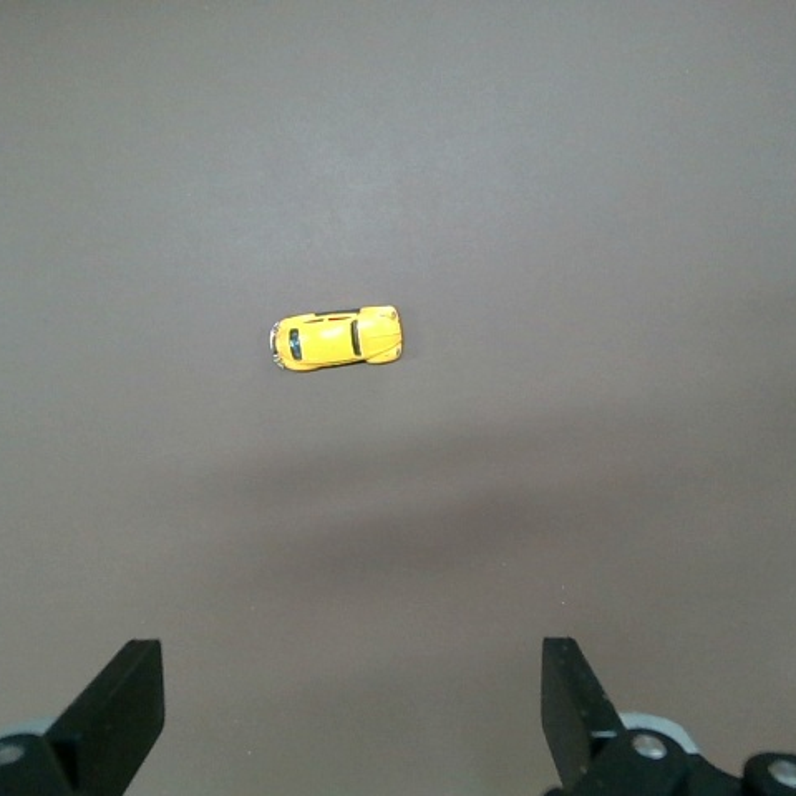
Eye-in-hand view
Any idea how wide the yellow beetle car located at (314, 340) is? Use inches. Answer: 1.7 inches
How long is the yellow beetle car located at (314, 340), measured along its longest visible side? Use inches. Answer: 4.3 inches
